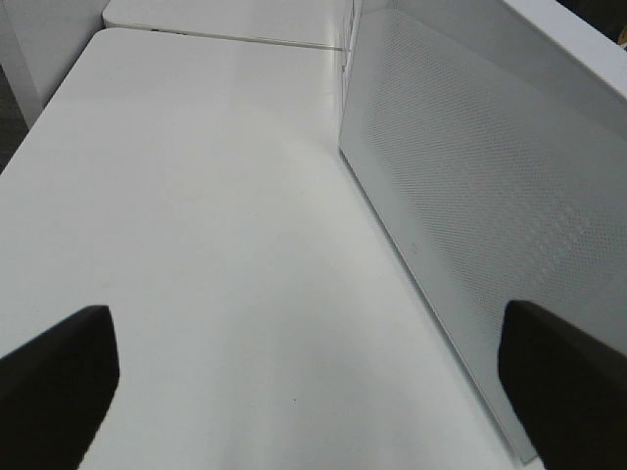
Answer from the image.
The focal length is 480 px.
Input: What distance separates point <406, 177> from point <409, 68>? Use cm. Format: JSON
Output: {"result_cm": 9.3}
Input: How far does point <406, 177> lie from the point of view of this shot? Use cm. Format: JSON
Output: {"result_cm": 42.7}
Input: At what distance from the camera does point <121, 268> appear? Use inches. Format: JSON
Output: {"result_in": 17.3}
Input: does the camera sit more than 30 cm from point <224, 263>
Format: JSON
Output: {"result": true}
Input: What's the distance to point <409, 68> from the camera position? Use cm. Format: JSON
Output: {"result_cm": 38.8}
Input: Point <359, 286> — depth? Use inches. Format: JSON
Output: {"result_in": 17.5}
